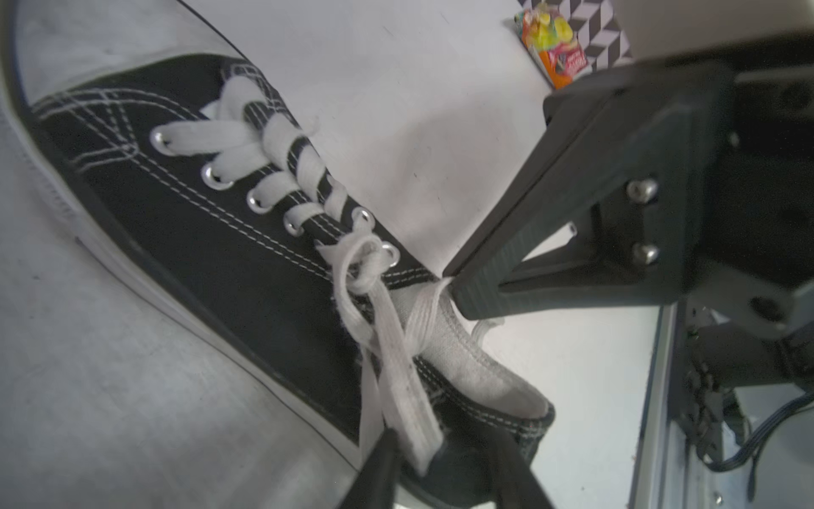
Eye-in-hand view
If the gripper moved left, as seen from its wrist camera, would that carry it toward the shoe?
Answer: yes
Swinging the camera right or left would put the shoe farther from the centre of view. Which is it?
Answer: right
